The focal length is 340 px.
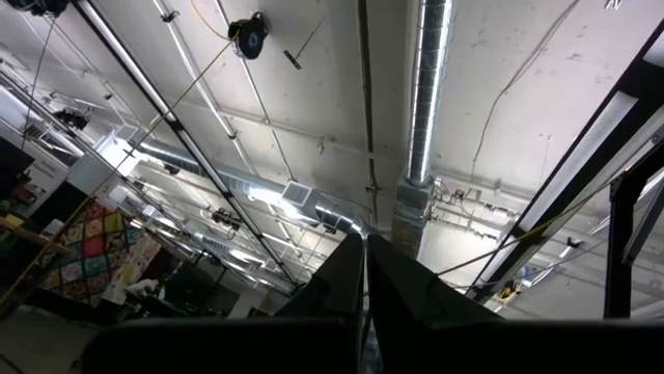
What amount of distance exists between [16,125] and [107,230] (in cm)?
174.3

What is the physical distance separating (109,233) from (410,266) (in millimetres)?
6046

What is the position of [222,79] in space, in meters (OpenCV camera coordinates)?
(-0.950, -0.933, 2.827)

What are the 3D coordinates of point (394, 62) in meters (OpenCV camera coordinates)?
(0.369, -0.785, 2.071)

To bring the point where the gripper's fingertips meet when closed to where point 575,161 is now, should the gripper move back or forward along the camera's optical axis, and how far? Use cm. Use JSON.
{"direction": "forward", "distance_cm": 121.0}

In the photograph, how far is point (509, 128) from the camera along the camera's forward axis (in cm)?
211.9

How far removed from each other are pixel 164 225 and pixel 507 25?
5.470m

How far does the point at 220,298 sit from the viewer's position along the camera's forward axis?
466.8cm

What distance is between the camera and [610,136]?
113.6cm

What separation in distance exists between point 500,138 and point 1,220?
4.364 m

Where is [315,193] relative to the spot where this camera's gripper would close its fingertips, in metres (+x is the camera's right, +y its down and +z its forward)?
(-0.230, 0.022, 3.764)

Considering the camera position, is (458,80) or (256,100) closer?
(458,80)

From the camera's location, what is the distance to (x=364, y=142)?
109.79 inches

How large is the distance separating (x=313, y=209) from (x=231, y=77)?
5.378ft

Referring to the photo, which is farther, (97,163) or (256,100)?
(97,163)

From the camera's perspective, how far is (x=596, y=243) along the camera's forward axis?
262.3cm

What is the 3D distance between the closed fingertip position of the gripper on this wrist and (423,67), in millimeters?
1797

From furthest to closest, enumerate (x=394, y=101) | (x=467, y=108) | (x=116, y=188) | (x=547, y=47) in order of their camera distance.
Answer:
(x=116, y=188) > (x=394, y=101) > (x=467, y=108) > (x=547, y=47)

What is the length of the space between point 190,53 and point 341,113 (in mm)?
1325

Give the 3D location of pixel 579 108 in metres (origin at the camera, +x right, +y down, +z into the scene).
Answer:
(1.347, -0.449, 1.833)

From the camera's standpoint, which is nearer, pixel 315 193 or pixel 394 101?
pixel 394 101

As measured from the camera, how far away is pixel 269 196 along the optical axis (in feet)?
13.005

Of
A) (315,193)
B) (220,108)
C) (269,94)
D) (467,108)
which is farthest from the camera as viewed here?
(315,193)

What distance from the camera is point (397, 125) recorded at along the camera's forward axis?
2492 mm

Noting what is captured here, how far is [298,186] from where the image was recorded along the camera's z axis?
389.6 centimetres

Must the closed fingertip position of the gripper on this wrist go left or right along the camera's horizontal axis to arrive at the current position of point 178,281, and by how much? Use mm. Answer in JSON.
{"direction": "left", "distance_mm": 1955}

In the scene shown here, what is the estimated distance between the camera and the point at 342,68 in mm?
2249
